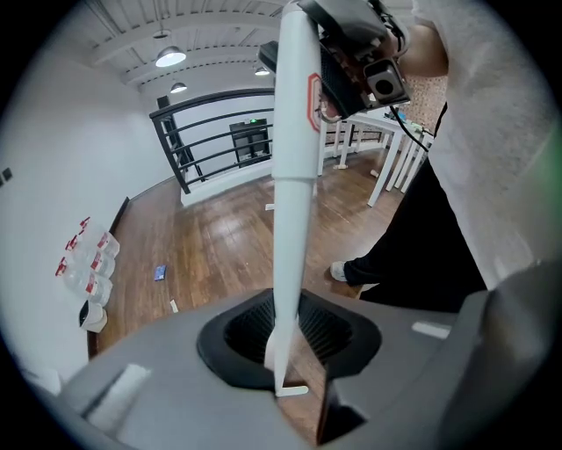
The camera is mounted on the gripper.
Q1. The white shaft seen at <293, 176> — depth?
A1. Approximately 0.08 m.

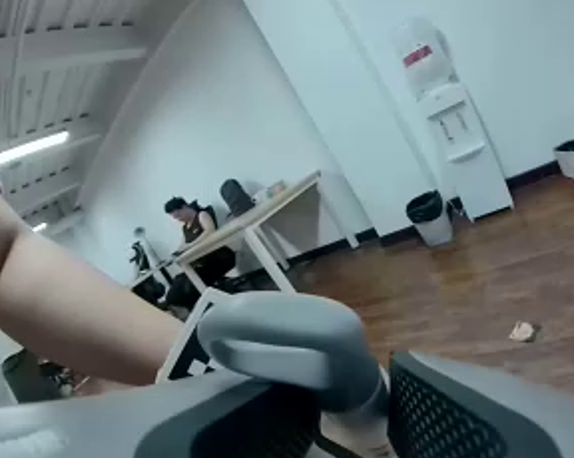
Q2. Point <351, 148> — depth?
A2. Approximately 1.96 m.

